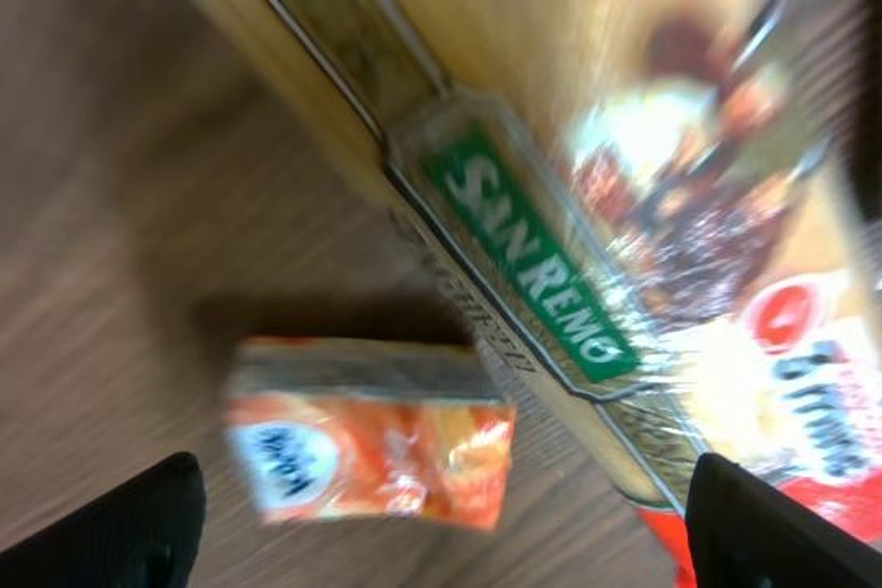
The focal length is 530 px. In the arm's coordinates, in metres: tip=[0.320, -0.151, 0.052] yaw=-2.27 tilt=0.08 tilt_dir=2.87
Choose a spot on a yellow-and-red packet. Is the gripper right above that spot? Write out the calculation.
Yellow-and-red packet: at (373, 418)
Spot straight below the gripper: (428, 303)
Offset right in the picture ≈ -0.014 m
Offset up in the picture ≈ -0.017 m
Picture right, in the arm's axes = (cos(yaw), sin(yaw)) = (cos(-2.27), sin(-2.27)) = (-0.644, -0.765)
Picture up, in the arm's axes = (-sin(yaw), cos(yaw)) = (0.765, -0.644)
Move = offset right · picture right + offset up · picture up = -0.014 · (-0.644, -0.765) + (-0.017) · (0.765, -0.644) = (-0.004, 0.022) m
Target = tip + move = (0.320, -0.151) + (-0.004, 0.022) = (0.316, -0.129) m
Distance to move = √((-0.004)² + 0.022²) = 0.022 m
Lined up (within 0.02 m)? 0.022 ≥ 0.02, so no
